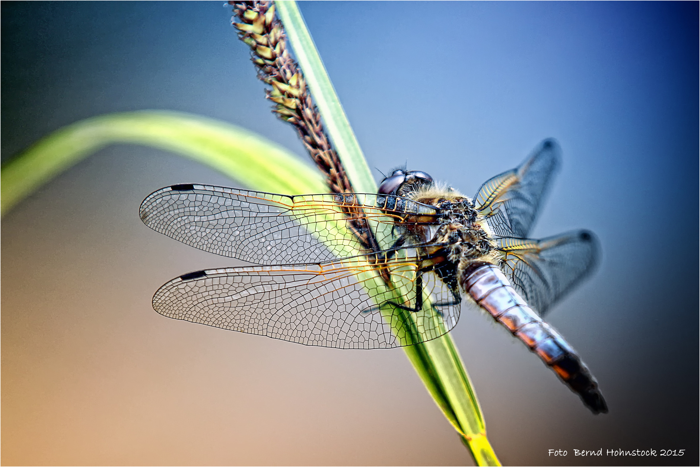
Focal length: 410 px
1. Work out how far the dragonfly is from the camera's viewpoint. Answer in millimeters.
approx. 46mm
